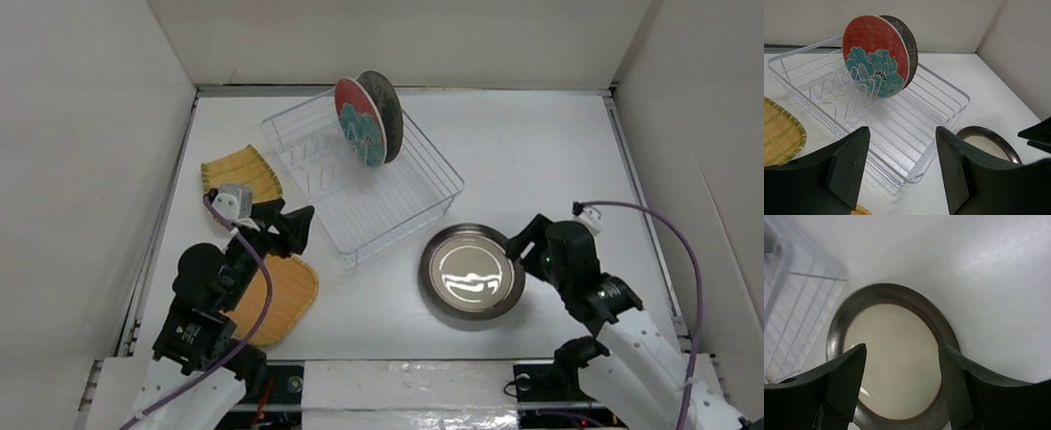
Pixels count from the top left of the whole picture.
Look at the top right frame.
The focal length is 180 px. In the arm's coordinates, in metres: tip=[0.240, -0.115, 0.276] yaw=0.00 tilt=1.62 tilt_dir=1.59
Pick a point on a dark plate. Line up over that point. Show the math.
Dark plate: at (908, 44)
Going straight down, the gripper lands at: (869, 207)
Offset right in the picture ~ 0.028 m
Offset up in the picture ~ 0.300 m
Picture right, in the arm's axes = (cos(yaw), sin(yaw)) = (cos(0.00), sin(0.00)) = (1.000, 0.000)
Picture up, in the arm's axes = (-sin(yaw), cos(yaw)) = (0.000, 1.000)
Move = offset right * picture right + offset up * picture up = 0.028 * (1.000, 0.000) + 0.300 * (0.000, 1.000) = (0.028, 0.300) m
Target = tip + move = (0.240, -0.115) + (0.028, 0.300) = (0.268, 0.185) m
Length of the move = sqrt(0.028**2 + 0.300**2) = 0.301 m
Lined up to begin with (within 0.02 m)? 0.301 >= 0.02, so no
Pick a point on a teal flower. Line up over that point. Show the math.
Teal flower: at (876, 54)
Going straight down, the gripper lands at: (869, 207)
Offset right in the picture ~ -0.044 m (measured in the arm's xy plane; from this camera angle, the point appears right of the landing spot)
Offset up in the picture ~ 0.321 m
Picture right, in the arm's axes = (cos(yaw), sin(yaw)) = (cos(0.00), sin(0.00)) = (1.000, 0.000)
Picture up, in the arm's axes = (-sin(yaw), cos(yaw)) = (0.000, 1.000)
Move = offset right * picture right + offset up * picture up = -0.044 * (1.000, 0.000) + 0.321 * (0.000, 1.000) = (-0.044, 0.321) m
Target = tip + move = (0.240, -0.115) + (-0.044, 0.321) = (0.196, 0.206) m
Length of the move = sqrt((-0.044)**2 + 0.321**2) = 0.324 m
Lined up to begin with (within 0.02 m)? 0.324 >= 0.02, so no
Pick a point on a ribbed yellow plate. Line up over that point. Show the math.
Ribbed yellow plate: at (779, 134)
Going straight down, the gripper lands at: (869, 207)
Offset right in the picture ~ -0.211 m
Offset up in the picture ~ 0.123 m
Picture right, in the arm's axes = (cos(yaw), sin(yaw)) = (cos(0.00), sin(0.00)) = (1.000, 0.000)
Picture up, in the arm's axes = (-sin(yaw), cos(yaw)) = (0.000, 1.000)
Move = offset right * picture right + offset up * picture up = -0.211 * (1.000, 0.000) + 0.123 * (0.000, 1.000) = (-0.211, 0.123) m
Target = tip + move = (0.240, -0.115) + (-0.211, 0.123) = (0.029, 0.008) m
Length of the move = sqrt((-0.211)**2 + 0.123**2) = 0.244 m
Lined up to begin with (within 0.02 m)? 0.244 >= 0.02, so no
